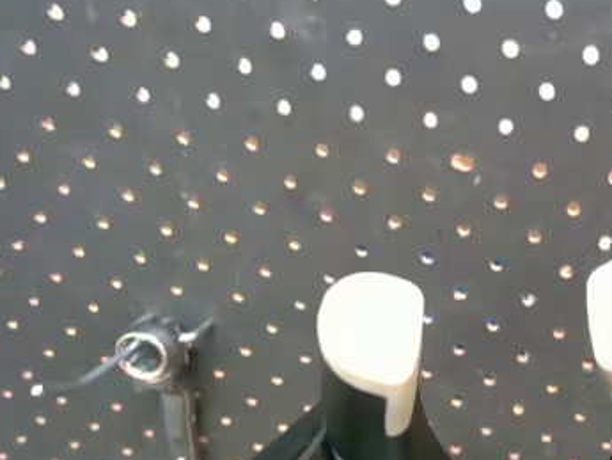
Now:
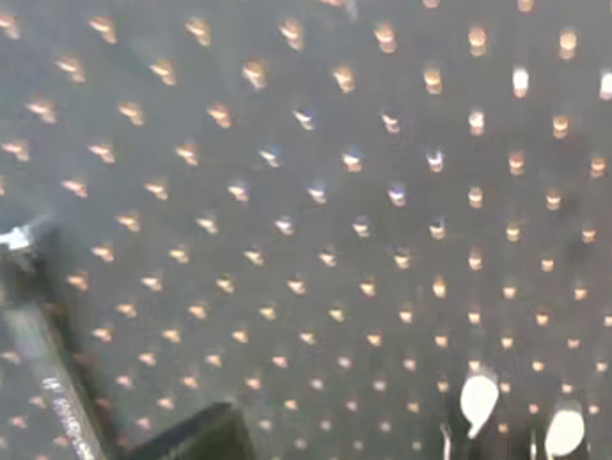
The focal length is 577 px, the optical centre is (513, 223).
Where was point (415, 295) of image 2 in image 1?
[497, 413]
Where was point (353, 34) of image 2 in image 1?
[477, 201]
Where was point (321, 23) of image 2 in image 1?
[453, 191]
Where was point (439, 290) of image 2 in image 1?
[518, 411]
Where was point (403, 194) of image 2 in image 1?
[498, 326]
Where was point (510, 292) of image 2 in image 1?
[580, 418]
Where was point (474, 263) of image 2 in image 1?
[551, 390]
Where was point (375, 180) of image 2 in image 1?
[476, 312]
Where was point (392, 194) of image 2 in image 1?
[489, 325]
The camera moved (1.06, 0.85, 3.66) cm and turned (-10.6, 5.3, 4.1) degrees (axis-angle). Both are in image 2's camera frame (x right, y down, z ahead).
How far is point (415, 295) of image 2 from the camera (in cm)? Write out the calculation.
Same point in image 1: (497, 413)
Lens distortion: small
Without the rotation = (497, 413) rotated by (10.6, -5.3, -4.1) degrees = (454, 304)
Disparity in x = 454 - 415 = 39 px
Pixels from centre = 454 - 513 = -59 px
Depth = (focal length * move right - pixels from centre * move ahead) / disparity = (577 * 1.06 - (-59) * 3.66) / 39 = (611.62 - (-215.94)) / 39 = 827.56 / 39 = 21.2 cm
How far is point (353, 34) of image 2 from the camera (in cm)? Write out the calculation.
Same point in image 1: (477, 201)
Lens distortion: small
Without the rotation = (477, 201) rotated by (10.6, -5.3, -4.1) degrees = (416, 96)
Disparity in x = 416 - 353 = 63 px
Pixels from centre = 416 - 513 = -97 px
Depth = (focal length * move right - pixels from centre * move ahead) / disparity = (577 * 1.06 - (-97) * 3.66) / 63 = (611.62 - (-355.02)) / 63 = 966.64 / 63 = 15.3 cm
